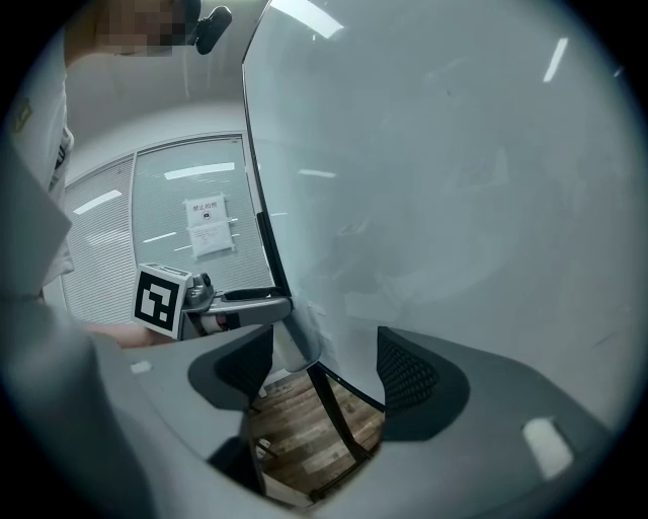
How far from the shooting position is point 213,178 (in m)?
1.05

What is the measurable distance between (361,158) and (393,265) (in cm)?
7.7

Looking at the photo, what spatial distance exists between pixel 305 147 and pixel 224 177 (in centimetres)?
140.5

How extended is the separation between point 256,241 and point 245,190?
475mm

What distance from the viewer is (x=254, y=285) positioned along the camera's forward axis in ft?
3.92

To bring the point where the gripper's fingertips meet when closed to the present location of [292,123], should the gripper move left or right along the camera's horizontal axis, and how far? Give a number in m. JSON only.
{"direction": "left", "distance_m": 0.030}

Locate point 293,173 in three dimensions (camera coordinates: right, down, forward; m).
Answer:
(-0.037, -0.101, 0.168)

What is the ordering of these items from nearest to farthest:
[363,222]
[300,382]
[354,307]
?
[363,222] < [354,307] < [300,382]

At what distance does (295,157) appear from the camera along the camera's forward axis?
0.16 metres

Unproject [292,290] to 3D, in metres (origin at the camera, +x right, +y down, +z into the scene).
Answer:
(-0.057, 0.058, 0.263)

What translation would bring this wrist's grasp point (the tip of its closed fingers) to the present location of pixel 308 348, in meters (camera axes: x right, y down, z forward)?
(-0.016, 0.080, 0.099)

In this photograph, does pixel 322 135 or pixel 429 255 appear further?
pixel 322 135

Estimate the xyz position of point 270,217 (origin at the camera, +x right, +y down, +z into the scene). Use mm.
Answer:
(-95, -72, 259)

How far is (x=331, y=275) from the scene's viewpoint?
159mm

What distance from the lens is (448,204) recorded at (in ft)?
0.20

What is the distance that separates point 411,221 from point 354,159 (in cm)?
6.0

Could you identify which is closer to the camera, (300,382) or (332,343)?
(332,343)

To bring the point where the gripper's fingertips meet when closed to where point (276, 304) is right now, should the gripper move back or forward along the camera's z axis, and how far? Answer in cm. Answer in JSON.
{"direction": "forward", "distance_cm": 6.4}

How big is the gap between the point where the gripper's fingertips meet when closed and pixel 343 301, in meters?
0.06

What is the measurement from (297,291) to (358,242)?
0.526 feet

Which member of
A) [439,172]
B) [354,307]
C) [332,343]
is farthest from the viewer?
[332,343]

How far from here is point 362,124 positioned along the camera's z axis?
0.273 ft

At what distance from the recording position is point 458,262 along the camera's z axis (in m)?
0.07

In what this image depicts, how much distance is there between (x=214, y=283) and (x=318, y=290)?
121.0cm

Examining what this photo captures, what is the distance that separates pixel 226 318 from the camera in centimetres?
14.9

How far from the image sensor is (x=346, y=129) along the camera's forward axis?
0.309 ft
